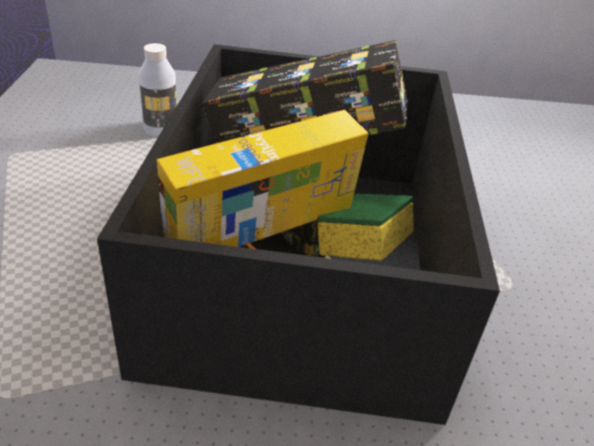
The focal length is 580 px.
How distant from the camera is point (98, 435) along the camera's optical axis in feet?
1.621

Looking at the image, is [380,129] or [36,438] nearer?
[36,438]

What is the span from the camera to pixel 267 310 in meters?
0.462

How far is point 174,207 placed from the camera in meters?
0.460

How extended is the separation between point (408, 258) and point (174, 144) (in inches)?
12.18

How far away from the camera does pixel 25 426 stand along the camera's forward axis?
495 mm

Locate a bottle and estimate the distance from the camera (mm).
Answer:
[157,89], 842 mm

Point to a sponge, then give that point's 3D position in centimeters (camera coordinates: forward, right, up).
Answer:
[367,227], at (53.7, 6.5, -0.4)

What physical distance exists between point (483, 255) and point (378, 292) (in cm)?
9.0

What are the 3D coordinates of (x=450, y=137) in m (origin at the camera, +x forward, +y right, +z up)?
(0.610, 0.161, 0.090)

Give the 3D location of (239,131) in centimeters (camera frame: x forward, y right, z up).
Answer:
(62.7, -6.2, 9.9)

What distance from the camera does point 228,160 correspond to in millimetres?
469

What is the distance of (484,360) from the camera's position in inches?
23.29

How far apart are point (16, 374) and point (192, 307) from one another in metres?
0.199

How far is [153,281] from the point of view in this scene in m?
0.455

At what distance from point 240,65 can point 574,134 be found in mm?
606

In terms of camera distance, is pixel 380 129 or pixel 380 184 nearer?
pixel 380 129

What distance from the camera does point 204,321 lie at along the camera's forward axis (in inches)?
18.78

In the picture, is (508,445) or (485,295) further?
(508,445)

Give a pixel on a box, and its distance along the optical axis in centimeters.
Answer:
(262, 181), 48.6 centimeters
